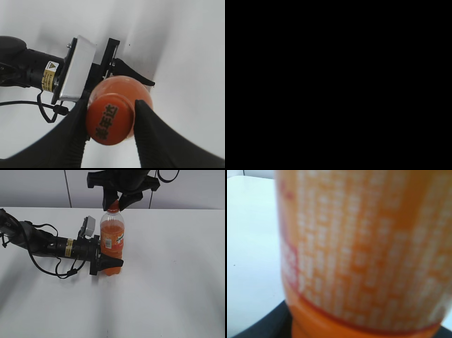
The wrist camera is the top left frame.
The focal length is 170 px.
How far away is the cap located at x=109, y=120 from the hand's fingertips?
About 1.6 cm.
